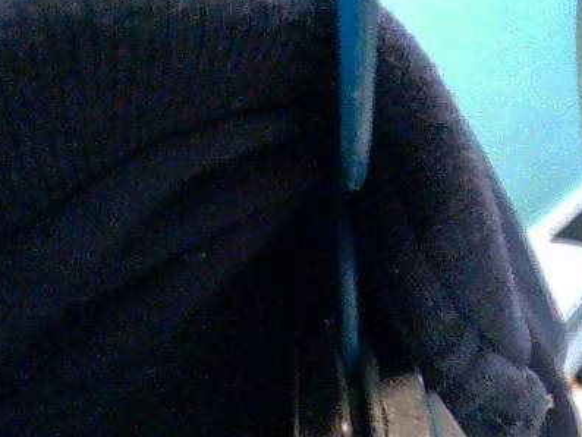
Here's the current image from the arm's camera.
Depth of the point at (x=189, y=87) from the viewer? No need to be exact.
7 cm
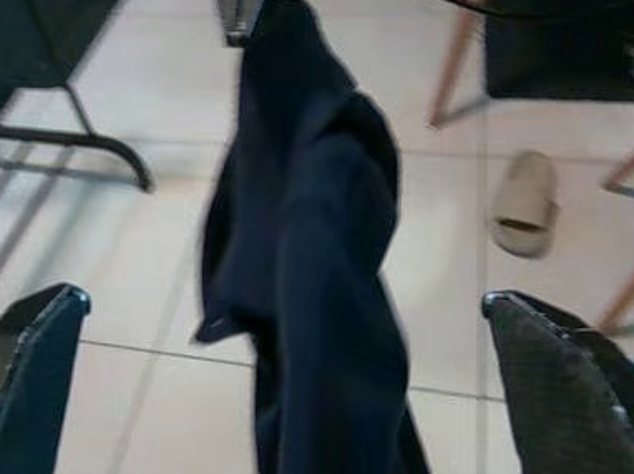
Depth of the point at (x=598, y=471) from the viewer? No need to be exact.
8 cm
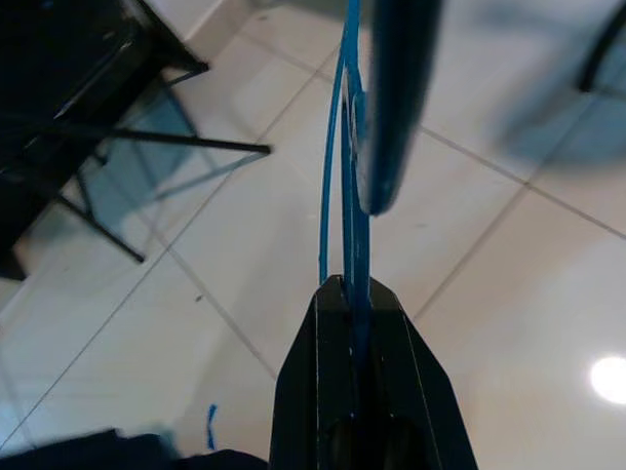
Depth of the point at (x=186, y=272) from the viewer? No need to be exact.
105 cm
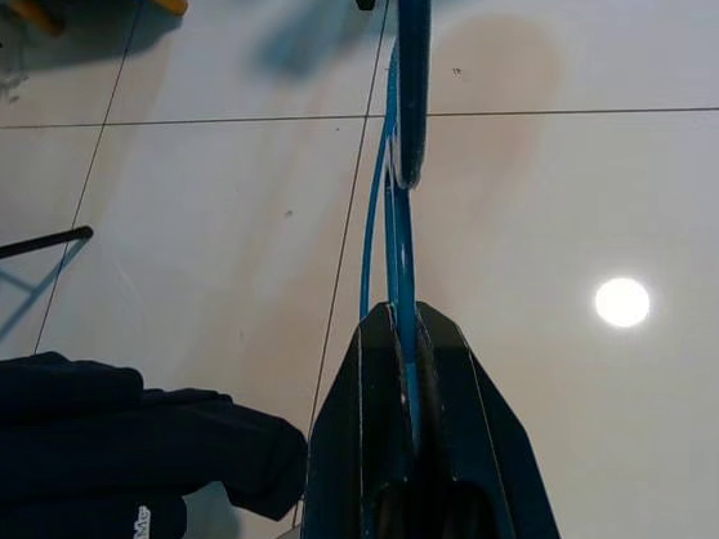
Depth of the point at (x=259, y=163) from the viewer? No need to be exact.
90 cm
